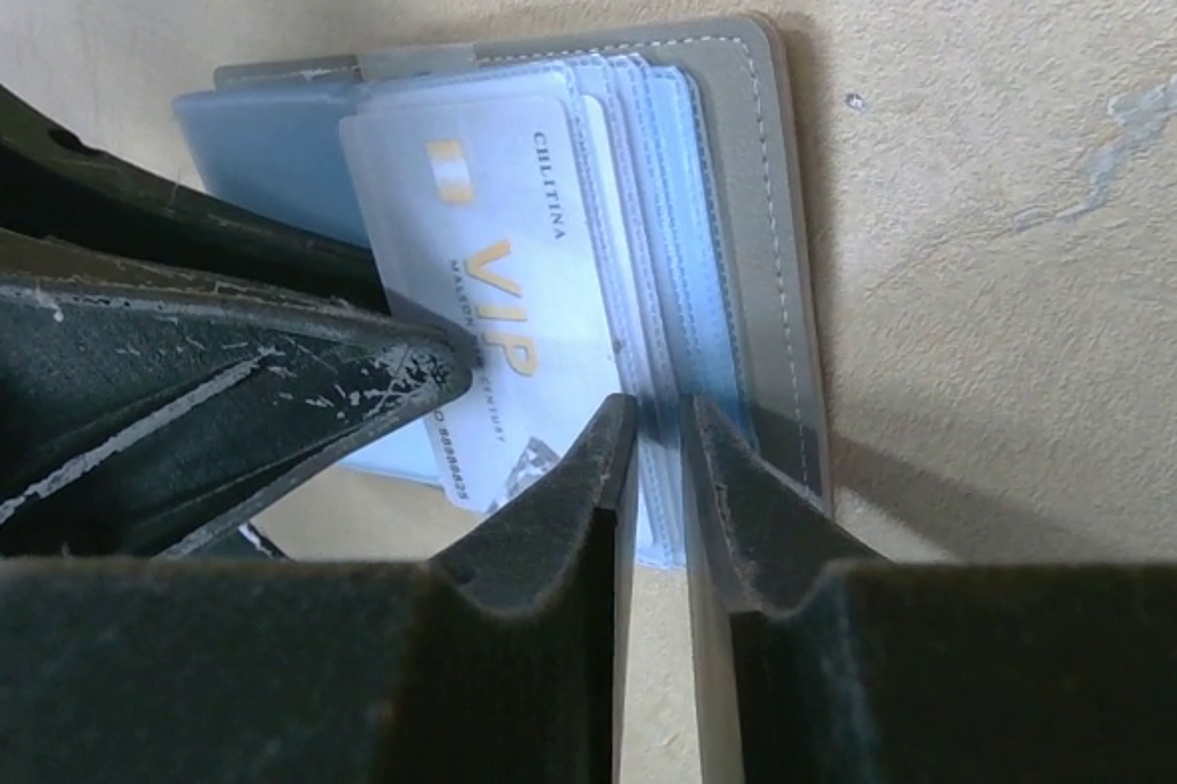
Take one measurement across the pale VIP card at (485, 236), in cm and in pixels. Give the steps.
True size ≈ 6.8 cm
Edge pixels: (443, 89), (545, 446)
Apparent size = √((545 - 443)² + (446 - 89)²) = 371 px
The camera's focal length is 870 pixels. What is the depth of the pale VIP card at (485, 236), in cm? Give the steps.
Distance = focal length × true size / apparent size = 870 × 6.8 / 371 = 15.9 cm
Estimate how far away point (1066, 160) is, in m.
0.11
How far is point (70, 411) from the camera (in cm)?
14.3
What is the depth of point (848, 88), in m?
0.12
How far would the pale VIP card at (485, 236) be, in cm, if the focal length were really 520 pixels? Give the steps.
Distance = focal length × true size / apparent size = 520 × 6.8 / 371 = 9.5 cm
